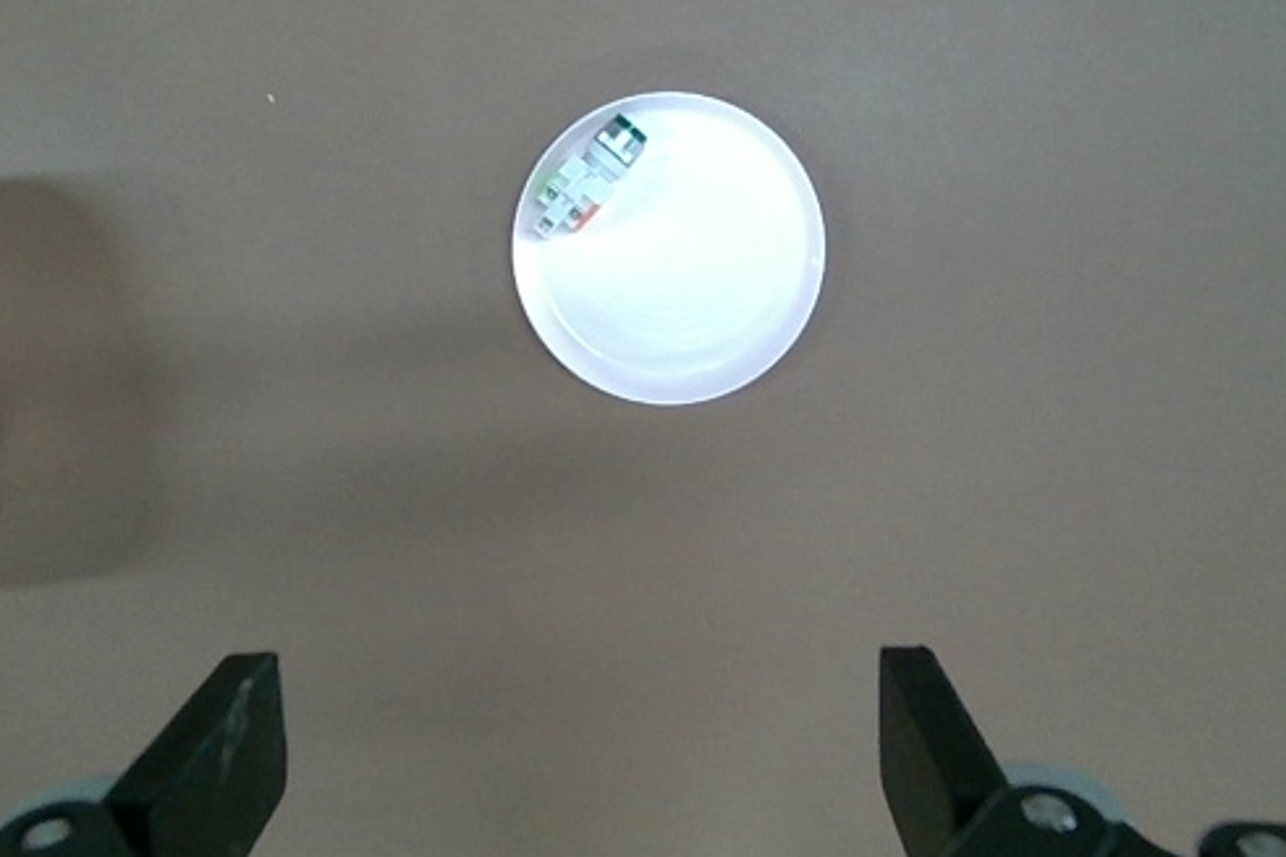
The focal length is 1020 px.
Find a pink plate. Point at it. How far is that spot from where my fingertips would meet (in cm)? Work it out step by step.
Where the fingertips would meet: at (581, 669), depth ≈ 16.4 cm
Pink plate: at (718, 321), depth ≈ 61.5 cm
Ahead = object depth - fingertip depth = 61.5 - 16.4 = 45.1 cm
Right of the fingertips ≈ 5.4 cm
Down from the fingertips ≈ -4.7 cm
Total distance = √(ahead² + right² + down²) = √(45.1² + 5.4² + (-4.7)²) = 45.7 cm
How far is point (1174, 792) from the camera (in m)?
0.65
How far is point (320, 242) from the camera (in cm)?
62.2
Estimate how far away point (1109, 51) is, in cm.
59.7
